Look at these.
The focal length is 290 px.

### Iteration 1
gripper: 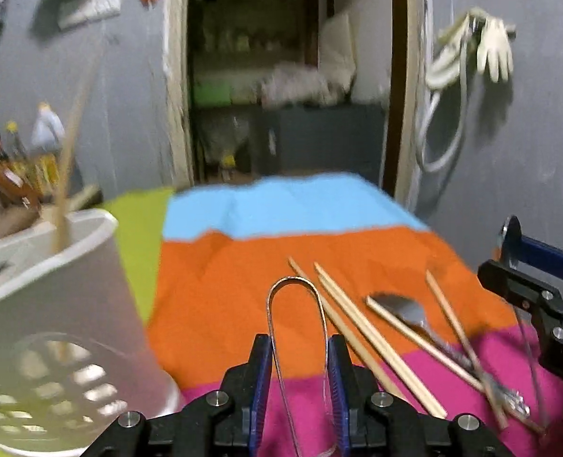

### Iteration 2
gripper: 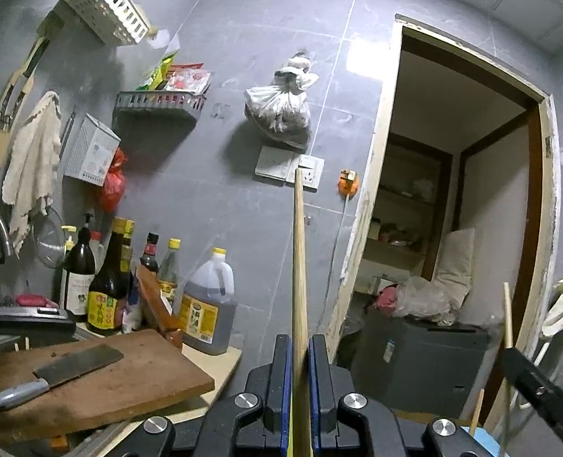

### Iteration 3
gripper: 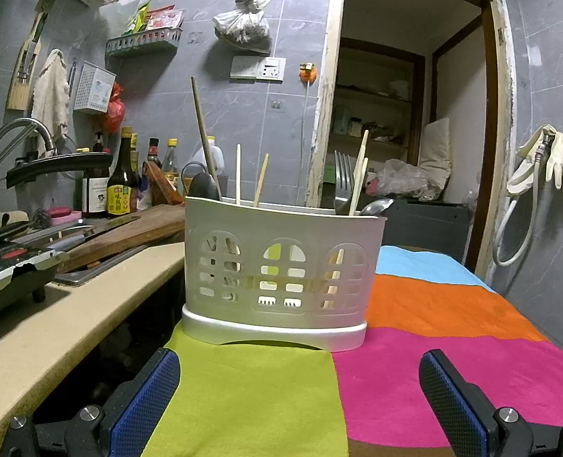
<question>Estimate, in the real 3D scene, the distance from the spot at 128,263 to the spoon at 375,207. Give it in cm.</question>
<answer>36.8</answer>
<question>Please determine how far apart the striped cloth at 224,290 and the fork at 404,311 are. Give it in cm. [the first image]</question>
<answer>15.9</answer>
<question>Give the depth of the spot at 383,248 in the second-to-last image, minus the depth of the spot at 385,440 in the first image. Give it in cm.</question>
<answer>197.4</answer>
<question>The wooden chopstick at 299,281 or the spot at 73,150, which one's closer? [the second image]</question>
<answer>wooden chopstick at 299,281</answer>
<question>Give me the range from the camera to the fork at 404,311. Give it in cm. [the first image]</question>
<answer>21.5</answer>
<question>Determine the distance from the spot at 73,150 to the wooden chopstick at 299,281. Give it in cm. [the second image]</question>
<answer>72.9</answer>
